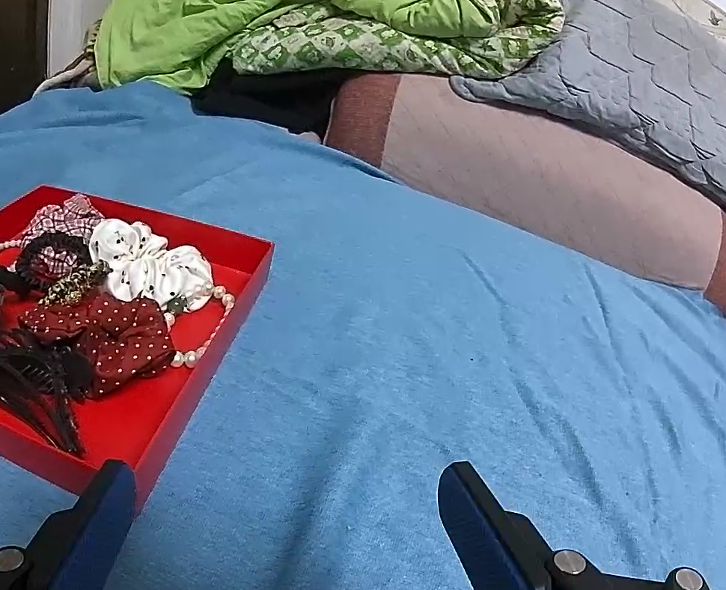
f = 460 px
Estimate the distance between the camera and the spot at x=525, y=569. Answer in centimeters. 6.9
From the camera's viewpoint, is the spot at x=603, y=192 closer in than the spot at x=66, y=575? Answer yes or no. no
The spot at x=614, y=53 is it farther from camera than the spot at x=90, y=502? Answer yes or no. yes
How far away from the viewer does the spot at x=567, y=274 sit, in centimeters? 55.6
What's the depth of the spot at x=569, y=208 in this frame, in centimeters? 66.7
How far does the spot at x=603, y=192 sit from the spot at x=90, y=502, in centimeters? 75.3
